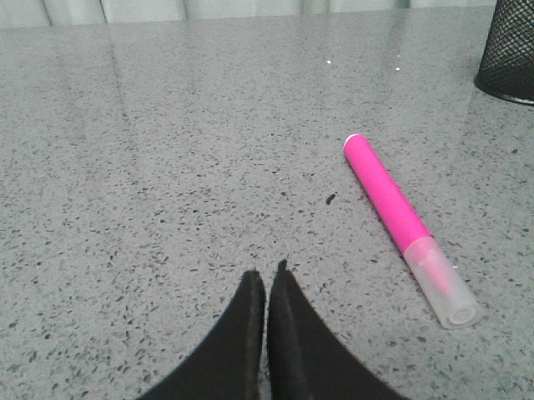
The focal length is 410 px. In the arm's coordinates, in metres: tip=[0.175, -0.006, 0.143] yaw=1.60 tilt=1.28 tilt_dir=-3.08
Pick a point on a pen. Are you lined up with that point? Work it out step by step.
Pen: at (406, 223)
Going straight down, the gripper lands at: (275, 377)
Error right in the image ~ 0.060 m
Error up in the image ~ 0.062 m
Image right, in the arm's axes = (cos(yaw), sin(yaw)) = (cos(1.60), sin(1.60)) = (-0.029, 1.000)
Image up, in the arm's axes = (-sin(yaw), cos(yaw)) = (-1.000, -0.029)
Move = error right * image right + error up * image up = 0.060 * (-0.029, 1.000) + 0.062 * (-1.000, -0.029) = (-0.064, 0.058) m
New position = tip + move = (0.175, -0.006) + (-0.064, 0.058) = (0.111, 0.052) m
Length of the move = sqrt((-0.064)**2 + 0.058**2) = 0.086 m
Lined up (within 0.02 m)? 0.086 >= 0.02, so no
